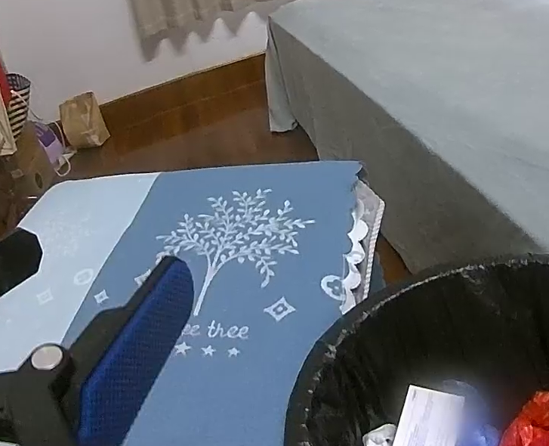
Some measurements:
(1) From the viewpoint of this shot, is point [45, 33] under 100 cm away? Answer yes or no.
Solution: no
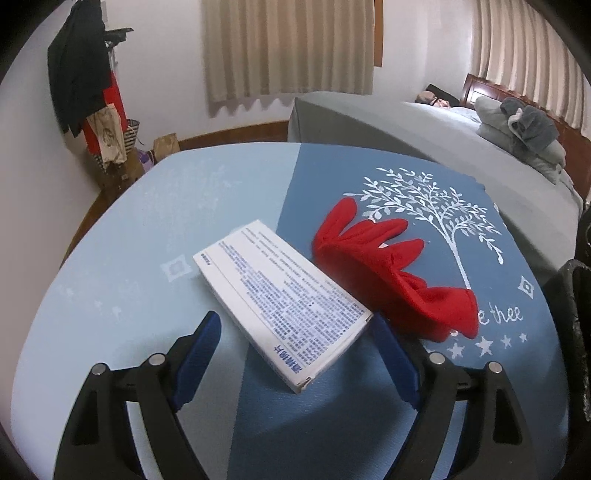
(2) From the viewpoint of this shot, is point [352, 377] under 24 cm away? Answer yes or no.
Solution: yes
